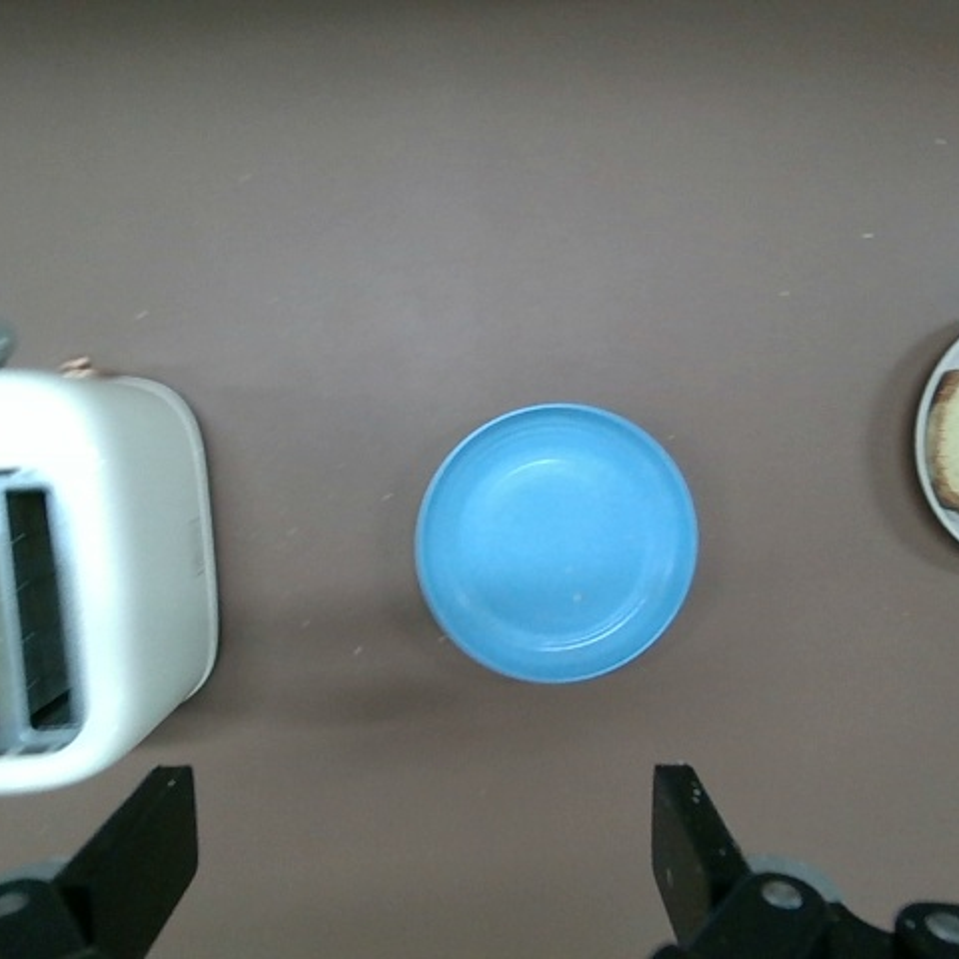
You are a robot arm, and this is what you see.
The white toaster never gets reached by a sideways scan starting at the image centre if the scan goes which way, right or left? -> right
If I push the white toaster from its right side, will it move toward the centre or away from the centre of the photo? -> away from the centre
